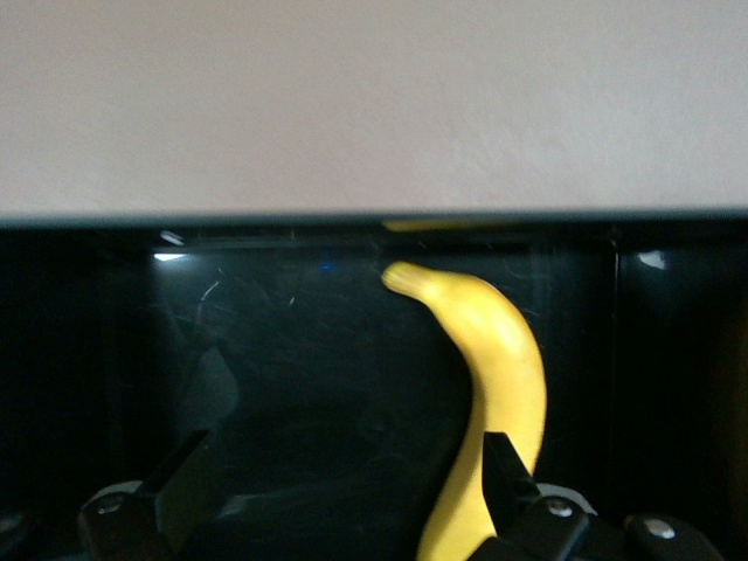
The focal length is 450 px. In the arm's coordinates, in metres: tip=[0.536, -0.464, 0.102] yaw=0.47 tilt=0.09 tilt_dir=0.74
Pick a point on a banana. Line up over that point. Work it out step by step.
Banana: pixel (494, 339)
Where the gripper would land: (345, 380)
Error right in the picture: about 0.077 m
Error up in the picture: about 0.028 m
Picture right, in the arm's axes = (cos(yaw), sin(yaw)) = (cos(0.47), sin(0.47)) = (0.892, 0.453)
Picture up, in the arm's axes = (-sin(yaw), cos(yaw)) = (-0.453, 0.892)
Move = error right * picture right + error up * picture up = 0.077 * (0.892, 0.453) + 0.028 * (-0.453, 0.892) = (0.056, 0.060) m
New position = tip + move = (0.536, -0.464) + (0.056, 0.060) = (0.592, -0.404) m
Distance to move = sqrt(0.056^2 + 0.060^2) = 0.082 m
Lined up to begin with (within 0.02 m)? 0.082 >= 0.02, so no
